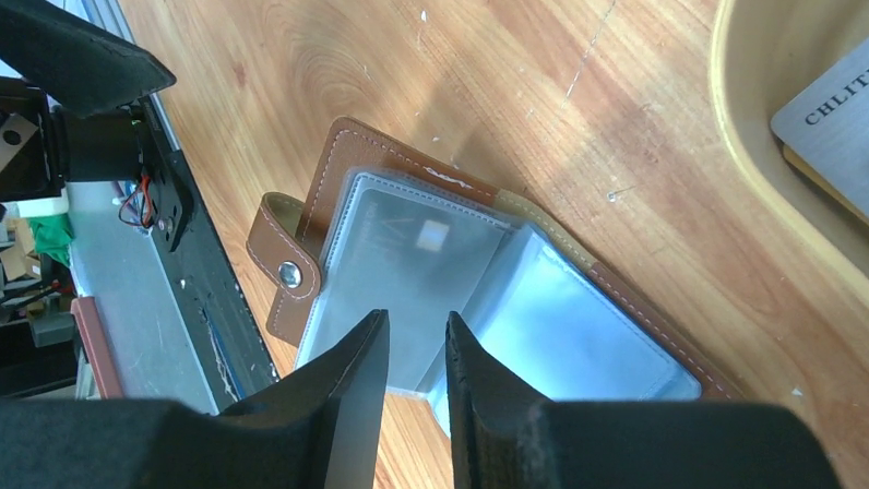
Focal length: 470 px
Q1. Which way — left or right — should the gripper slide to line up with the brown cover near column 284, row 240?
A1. left

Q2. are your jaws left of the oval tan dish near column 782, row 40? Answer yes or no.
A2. yes

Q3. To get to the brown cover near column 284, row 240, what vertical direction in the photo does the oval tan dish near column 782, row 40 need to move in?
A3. down

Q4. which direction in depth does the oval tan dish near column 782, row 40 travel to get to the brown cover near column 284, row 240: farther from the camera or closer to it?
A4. farther

